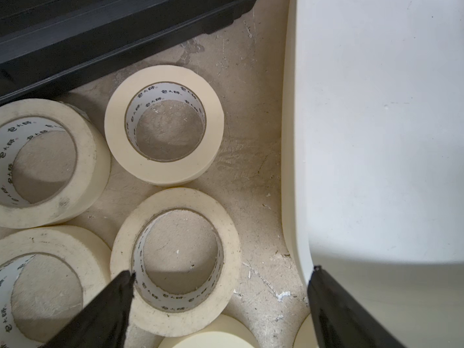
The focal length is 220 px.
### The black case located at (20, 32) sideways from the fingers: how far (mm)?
Probably 166 mm left.

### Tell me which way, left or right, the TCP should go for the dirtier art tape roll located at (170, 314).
Left, as far as I can tell.

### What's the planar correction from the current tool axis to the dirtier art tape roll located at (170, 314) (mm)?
In the gripper frame, pointing the fingers straight at the dirtier art tape roll located at (170, 314) calls for a shift of 47 mm left and 105 mm down.

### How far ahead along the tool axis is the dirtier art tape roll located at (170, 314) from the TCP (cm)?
The dirtier art tape roll located at (170, 314) is 4.8 cm ahead.

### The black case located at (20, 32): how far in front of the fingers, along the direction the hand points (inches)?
Looks like 5.5 in.

